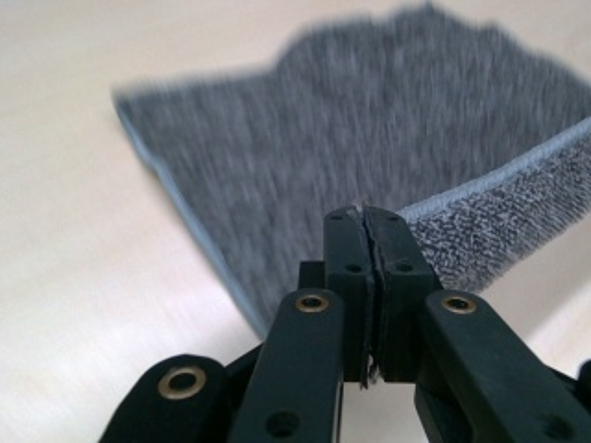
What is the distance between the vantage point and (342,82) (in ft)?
0.881

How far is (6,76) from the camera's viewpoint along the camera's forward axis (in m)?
0.271

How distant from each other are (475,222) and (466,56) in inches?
8.74

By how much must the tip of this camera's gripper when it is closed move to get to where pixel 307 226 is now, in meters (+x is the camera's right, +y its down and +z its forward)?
(-0.012, -0.005, 0.086)

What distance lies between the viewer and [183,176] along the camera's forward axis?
8.59 inches

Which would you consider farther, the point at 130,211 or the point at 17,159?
the point at 17,159

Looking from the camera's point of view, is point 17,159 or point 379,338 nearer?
point 379,338

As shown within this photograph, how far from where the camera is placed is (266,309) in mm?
172

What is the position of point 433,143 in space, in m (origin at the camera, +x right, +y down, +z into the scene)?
(0.083, -0.047, 0.236)

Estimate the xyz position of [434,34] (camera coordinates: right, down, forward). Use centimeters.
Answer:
(11.1, -15.0, 31.1)

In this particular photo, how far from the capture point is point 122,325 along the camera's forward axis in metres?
0.169

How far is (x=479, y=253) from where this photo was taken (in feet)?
0.405

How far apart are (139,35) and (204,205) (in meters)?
0.176

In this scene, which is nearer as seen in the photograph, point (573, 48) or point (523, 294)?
point (523, 294)

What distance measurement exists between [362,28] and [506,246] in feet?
0.802

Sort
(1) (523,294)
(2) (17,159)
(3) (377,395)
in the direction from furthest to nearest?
(2) (17,159) → (1) (523,294) → (3) (377,395)

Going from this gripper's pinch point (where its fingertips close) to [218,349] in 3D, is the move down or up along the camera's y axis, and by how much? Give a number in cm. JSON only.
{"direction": "down", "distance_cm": 4.4}

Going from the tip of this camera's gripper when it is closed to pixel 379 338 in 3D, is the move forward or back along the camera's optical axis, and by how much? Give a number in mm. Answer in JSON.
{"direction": "back", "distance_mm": 32}

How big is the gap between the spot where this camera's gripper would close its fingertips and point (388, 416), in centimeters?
7.5

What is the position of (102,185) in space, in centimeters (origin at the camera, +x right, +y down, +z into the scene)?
(-9.9, -1.9, 21.5)

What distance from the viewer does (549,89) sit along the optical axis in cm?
27.1

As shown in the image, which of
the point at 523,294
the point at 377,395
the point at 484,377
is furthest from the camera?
the point at 523,294

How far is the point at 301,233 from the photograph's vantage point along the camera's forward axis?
0.642 feet

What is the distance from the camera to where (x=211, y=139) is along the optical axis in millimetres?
235

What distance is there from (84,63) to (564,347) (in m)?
0.325

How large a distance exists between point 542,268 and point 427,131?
10.4 centimetres

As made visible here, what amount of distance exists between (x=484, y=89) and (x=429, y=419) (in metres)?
0.260
